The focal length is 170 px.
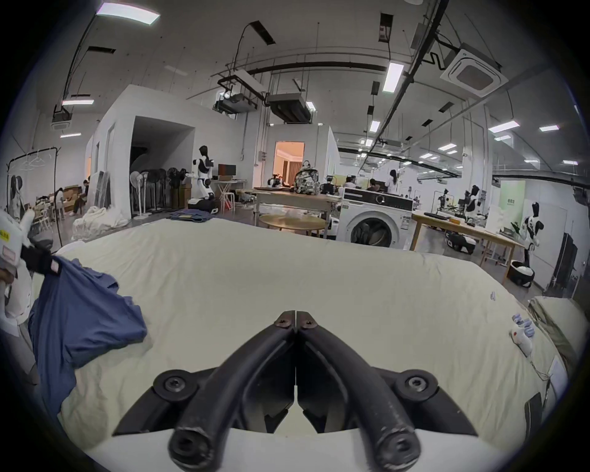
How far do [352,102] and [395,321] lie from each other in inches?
352.77

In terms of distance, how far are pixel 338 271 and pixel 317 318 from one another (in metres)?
0.253

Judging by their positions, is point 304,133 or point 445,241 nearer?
point 445,241

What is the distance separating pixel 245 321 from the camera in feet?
1.081

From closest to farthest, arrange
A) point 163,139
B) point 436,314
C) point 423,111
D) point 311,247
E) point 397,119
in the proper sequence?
1. point 436,314
2. point 311,247
3. point 163,139
4. point 423,111
5. point 397,119

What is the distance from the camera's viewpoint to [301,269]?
578 mm

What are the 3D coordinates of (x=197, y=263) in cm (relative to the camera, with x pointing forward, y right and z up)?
(51.9, -32.4, -9.0)

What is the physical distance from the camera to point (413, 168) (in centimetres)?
617.3

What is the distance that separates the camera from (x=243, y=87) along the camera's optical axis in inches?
163.25

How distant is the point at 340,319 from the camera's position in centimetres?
36.2

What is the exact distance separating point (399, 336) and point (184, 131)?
19.954 ft

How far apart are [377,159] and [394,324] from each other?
8.262m

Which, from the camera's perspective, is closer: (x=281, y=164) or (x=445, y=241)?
(x=445, y=241)

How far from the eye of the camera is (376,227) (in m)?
1.419

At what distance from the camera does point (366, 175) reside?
23.800 ft

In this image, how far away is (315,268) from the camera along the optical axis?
597mm

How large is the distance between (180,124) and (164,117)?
2.037 feet

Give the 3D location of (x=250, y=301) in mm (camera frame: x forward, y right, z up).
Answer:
(393, -107, -159)

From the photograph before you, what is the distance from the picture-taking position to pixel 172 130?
3619 mm

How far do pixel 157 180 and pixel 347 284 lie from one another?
477.2 centimetres

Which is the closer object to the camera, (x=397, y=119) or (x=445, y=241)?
(x=445, y=241)

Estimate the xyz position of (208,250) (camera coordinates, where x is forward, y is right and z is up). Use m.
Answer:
(0.618, -0.330, -0.056)

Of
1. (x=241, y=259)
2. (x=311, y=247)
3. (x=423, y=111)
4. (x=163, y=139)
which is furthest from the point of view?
(x=423, y=111)
